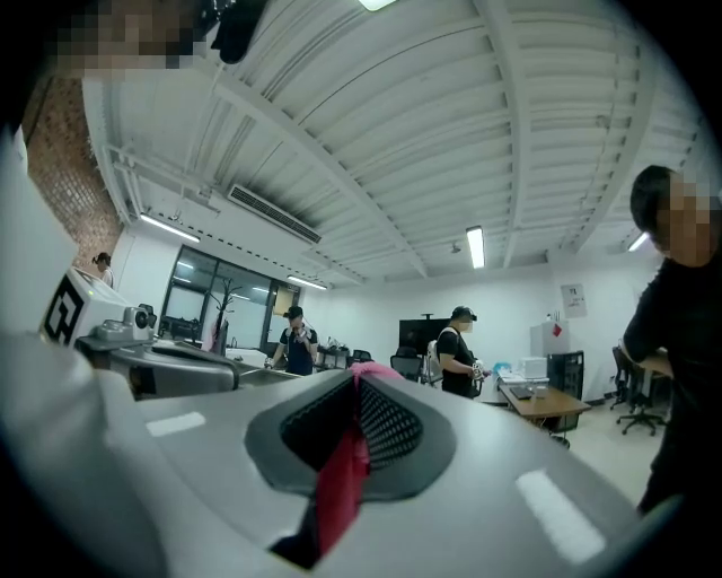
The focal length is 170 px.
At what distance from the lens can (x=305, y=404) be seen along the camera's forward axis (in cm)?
6.3

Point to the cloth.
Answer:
(339, 485)

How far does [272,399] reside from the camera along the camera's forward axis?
0.061 meters
